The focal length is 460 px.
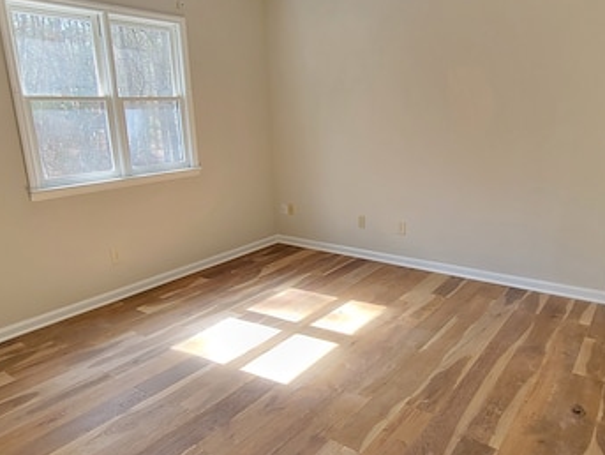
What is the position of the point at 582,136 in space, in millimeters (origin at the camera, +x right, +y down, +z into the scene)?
(1973, -633, 3186)

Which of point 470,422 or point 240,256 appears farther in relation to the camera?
point 240,256

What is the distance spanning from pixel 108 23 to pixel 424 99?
2484mm

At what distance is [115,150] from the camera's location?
3.58 meters

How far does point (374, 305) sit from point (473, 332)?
0.74m

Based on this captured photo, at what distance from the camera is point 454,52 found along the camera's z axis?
3593mm

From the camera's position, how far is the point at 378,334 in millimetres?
2967

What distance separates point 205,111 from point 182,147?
39cm

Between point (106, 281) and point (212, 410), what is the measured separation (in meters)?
1.79

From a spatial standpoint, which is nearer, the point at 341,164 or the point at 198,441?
the point at 198,441

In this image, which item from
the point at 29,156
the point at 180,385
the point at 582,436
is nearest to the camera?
the point at 582,436

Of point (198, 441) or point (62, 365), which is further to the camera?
point (62, 365)

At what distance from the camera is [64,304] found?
3.40 m

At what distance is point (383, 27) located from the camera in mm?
3897

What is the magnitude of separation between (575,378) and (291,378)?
4.98ft

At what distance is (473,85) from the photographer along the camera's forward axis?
356cm

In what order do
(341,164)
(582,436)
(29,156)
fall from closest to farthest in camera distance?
(582,436) → (29,156) → (341,164)

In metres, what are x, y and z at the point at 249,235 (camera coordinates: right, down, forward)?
(-0.54, 0.09, 4.87)

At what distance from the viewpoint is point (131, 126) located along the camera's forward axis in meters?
3.67

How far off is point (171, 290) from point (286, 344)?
1.40 m

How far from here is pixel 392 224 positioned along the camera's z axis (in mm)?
4281

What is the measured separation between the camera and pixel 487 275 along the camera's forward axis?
380 cm

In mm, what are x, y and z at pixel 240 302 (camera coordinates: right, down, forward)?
(-465, 579, 3558)
